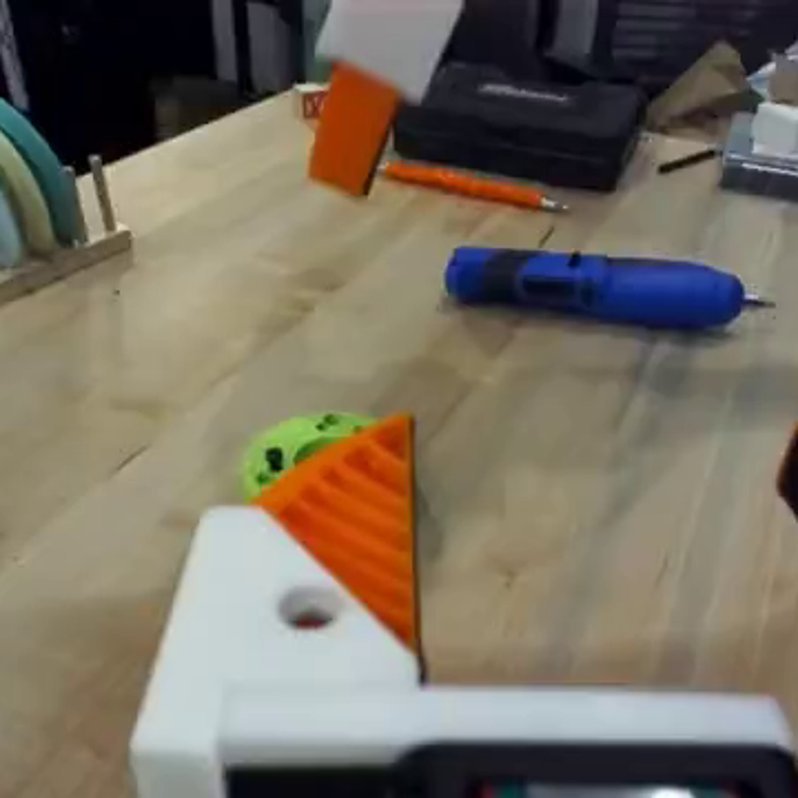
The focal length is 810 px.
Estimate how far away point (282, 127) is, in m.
0.894
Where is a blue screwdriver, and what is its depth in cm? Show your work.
Pixel: (601, 282)
Edge pixels: (444, 276), (760, 302)
Span in the image = sqrt((760 - 444)^2 + (302 - 276)^2) = 317 px
True span ≈ 23.7 cm
Depth = focal length * true span / span in the image = 810 * 23.7 / 317 = 60.6 cm
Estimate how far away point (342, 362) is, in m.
0.521
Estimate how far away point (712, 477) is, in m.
0.448
